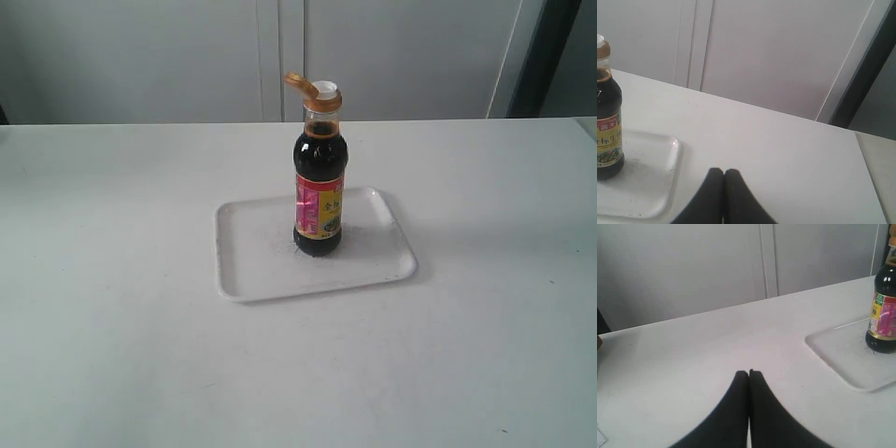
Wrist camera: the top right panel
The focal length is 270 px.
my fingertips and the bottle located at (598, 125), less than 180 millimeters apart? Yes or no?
No.

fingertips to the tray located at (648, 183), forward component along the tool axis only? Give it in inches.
11.6

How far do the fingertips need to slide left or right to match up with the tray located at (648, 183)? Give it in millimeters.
125 to the left

